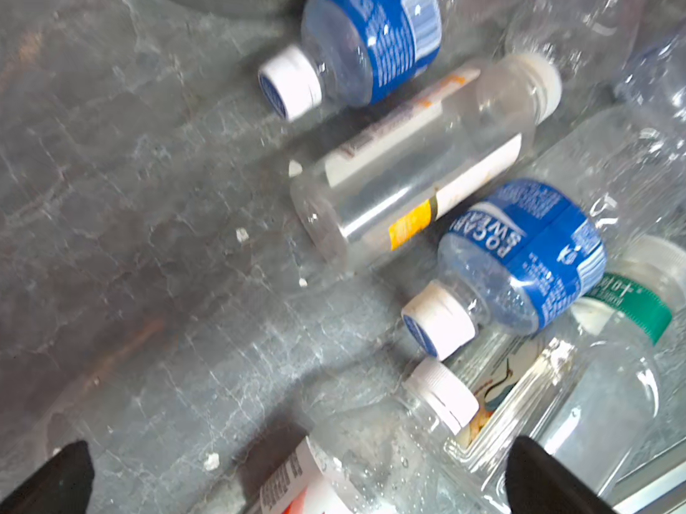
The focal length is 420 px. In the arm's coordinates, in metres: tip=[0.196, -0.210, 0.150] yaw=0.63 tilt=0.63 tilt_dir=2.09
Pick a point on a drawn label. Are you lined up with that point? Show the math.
Drawn label: pixel (501, 389)
Spot straight below the gripper: (274, 364)
Offset right in the image ≈ 0.111 m
Offset up in the image ≈ -0.008 m
Image right, in the arm's axes = (cos(yaw), sin(yaw)) = (cos(0.63), sin(0.63)) = (0.808, 0.589)
Image up, in the arm's axes = (-sin(yaw), cos(yaw)) = (-0.589, 0.808)
Move = offset right · image right + offset up · image up = 0.111 · (0.808, 0.589) + (-0.008) · (-0.589, 0.808) = (0.094, 0.059) m
Target = tip + move = (0.196, -0.210) + (0.094, 0.059) = (0.290, -0.151) m
Distance to move = √(0.094² + 0.059²) = 0.111 m
Lined up (within 0.02 m)? 0.111 ≥ 0.02, so no
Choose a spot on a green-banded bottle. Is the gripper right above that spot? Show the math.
Green-banded bottle: pixel (632, 305)
Spot straight below the gripper: (274, 364)
Offset right in the image ≈ 0.179 m
Offset up in the image ≈ 0.029 m
Image right, in the arm's axes = (cos(yaw), sin(yaw)) = (cos(0.63), sin(0.63)) = (0.808, 0.589)
Image up, in the arm's axes = (-sin(yaw), cos(yaw)) = (-0.589, 0.808)
Move = offset right · image right + offset up · image up = 0.179 · (0.808, 0.589) + 0.029 · (-0.589, 0.808) = (0.128, 0.129) m
Target = tip + move = (0.196, -0.210) + (0.128, 0.129) = (0.324, -0.081) m
Distance to move = √(0.128² + 0.129²) = 0.182 m
Lined up (within 0.02 m)? 0.182 ≥ 0.02, so no
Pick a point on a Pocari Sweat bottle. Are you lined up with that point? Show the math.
Pocari Sweat bottle: pixel (519, 252)
Spot straight below the gripper: (274, 364)
Offset right in the image ≈ 0.109 m
Offset up in the image ≈ 0.053 m
Image right, in the arm's axes = (cos(yaw), sin(yaw)) = (cos(0.63), sin(0.63)) = (0.808, 0.589)
Image up, in the arm's axes = (-sin(yaw), cos(yaw)) = (-0.589, 0.808)
Move = offset right · image right + offset up · image up = 0.109 · (0.808, 0.589) + 0.053 · (-0.589, 0.808) = (0.057, 0.107) m
Target = tip + move = (0.196, -0.210) + (0.057, 0.107) = (0.253, -0.103) m
Distance to move = √(0.057² + 0.107²) = 0.121 m
Lined up (within 0.02 m)? 0.121 ≥ 0.02, so no
